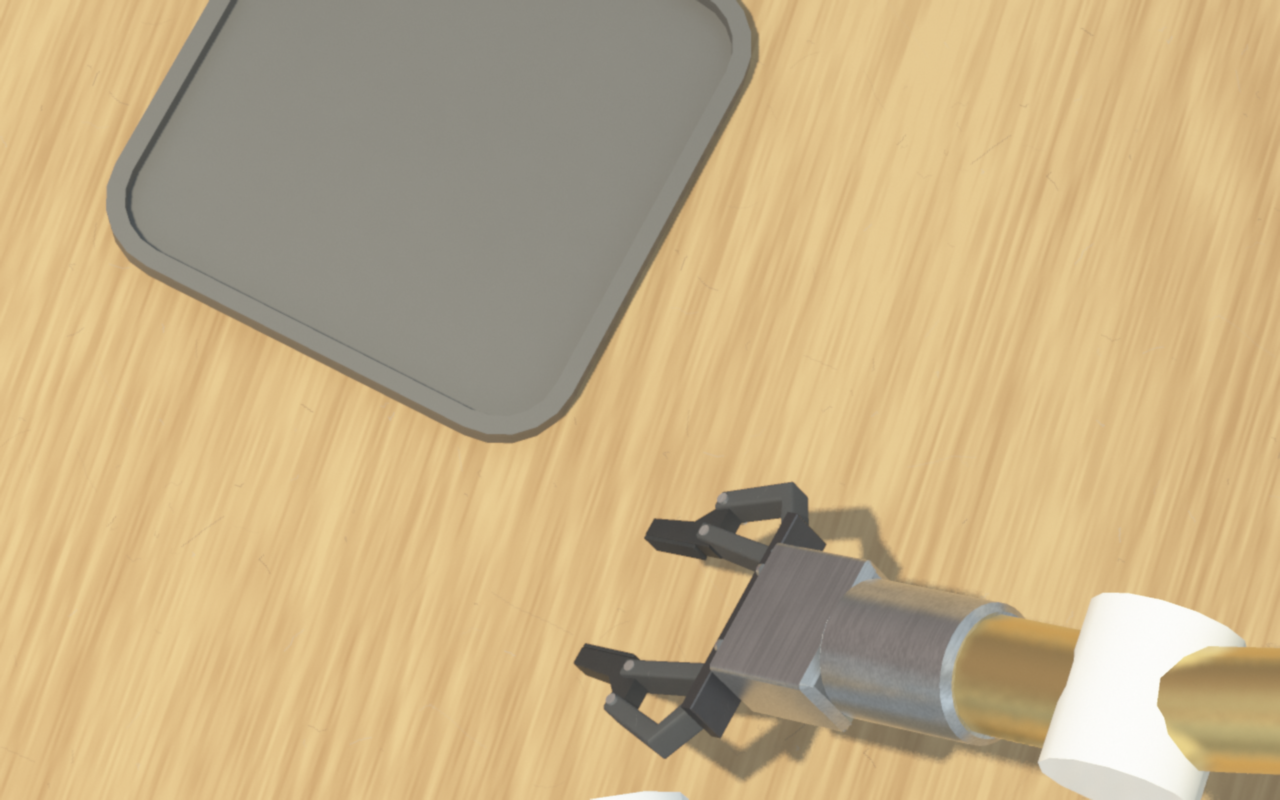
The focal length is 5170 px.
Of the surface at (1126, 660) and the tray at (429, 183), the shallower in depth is the surface at (1126, 660).
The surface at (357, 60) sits 2.15 m from the camera.
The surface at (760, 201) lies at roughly 2.14 m from the camera.
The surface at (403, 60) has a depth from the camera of 2.15 m.
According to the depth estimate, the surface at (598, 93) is 2.15 m from the camera.
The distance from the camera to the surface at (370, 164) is 2.14 m.
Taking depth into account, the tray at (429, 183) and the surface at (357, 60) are 0.06 m apart.
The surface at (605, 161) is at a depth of 2.14 m.
